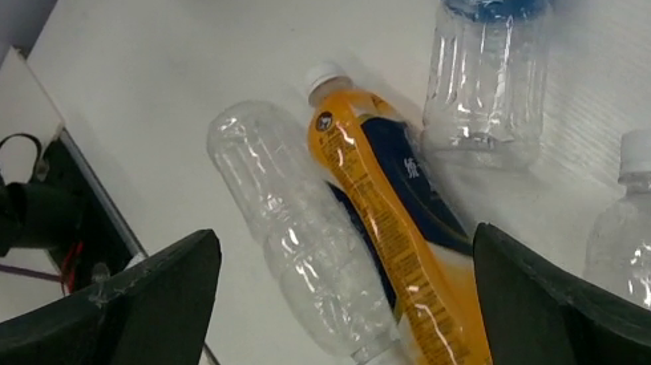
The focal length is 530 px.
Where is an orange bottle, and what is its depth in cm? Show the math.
Pixel: (401, 246)
Opposite edges: (374, 246), (449, 209)
Apparent span = sqrt((449 - 374)^2 + (246 - 209)^2) = 84 px
Physical span: about 4.6 cm
Distance from the camera = focal length * physical span / apparent span = 530 * 4.6 / 84 = 29.0 cm
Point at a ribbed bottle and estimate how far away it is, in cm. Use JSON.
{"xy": [295, 226], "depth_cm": 32.5}
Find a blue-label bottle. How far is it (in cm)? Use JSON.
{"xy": [494, 7], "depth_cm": 28.8}
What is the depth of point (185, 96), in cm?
47.7
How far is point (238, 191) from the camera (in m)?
0.346
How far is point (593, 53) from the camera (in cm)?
29.6
